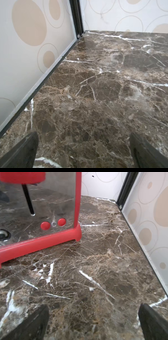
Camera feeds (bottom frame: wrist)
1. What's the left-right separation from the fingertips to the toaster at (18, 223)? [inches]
It's 4.2 in to the left.
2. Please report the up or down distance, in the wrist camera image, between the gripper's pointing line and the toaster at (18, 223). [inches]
2.6 in up relative to the gripper axis.
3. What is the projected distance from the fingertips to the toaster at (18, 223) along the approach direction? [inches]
Roughly 2.8 in.
